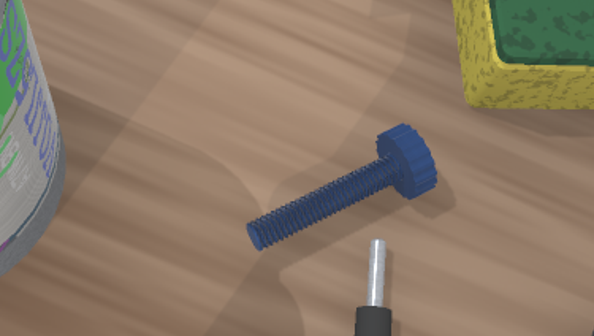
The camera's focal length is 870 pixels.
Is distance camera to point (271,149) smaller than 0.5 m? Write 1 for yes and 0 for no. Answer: 1
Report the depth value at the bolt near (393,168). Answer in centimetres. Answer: 22.4
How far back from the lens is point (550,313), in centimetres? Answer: 22.9
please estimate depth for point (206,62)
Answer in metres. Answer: 0.242
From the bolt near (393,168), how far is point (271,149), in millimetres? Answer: 34
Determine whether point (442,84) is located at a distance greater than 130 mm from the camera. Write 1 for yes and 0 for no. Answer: 1
